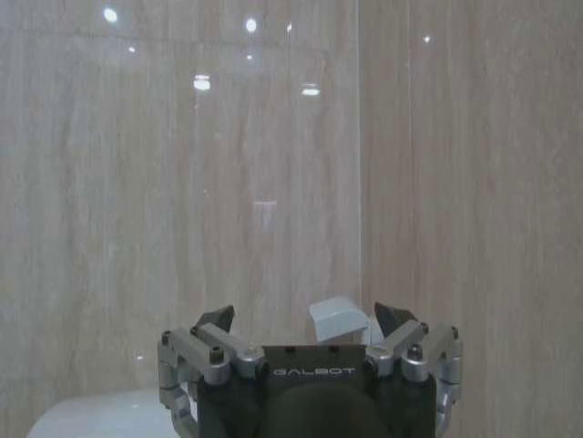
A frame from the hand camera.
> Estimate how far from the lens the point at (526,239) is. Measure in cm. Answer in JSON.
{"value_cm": 29.1}
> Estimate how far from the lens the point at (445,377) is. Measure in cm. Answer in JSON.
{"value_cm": 16.0}
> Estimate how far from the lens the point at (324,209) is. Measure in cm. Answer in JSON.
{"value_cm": 73.6}
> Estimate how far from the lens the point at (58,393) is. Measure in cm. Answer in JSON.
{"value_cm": 65.3}
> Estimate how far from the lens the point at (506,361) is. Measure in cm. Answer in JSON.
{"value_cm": 31.2}
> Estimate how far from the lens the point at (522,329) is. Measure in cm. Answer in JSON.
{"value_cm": 29.5}
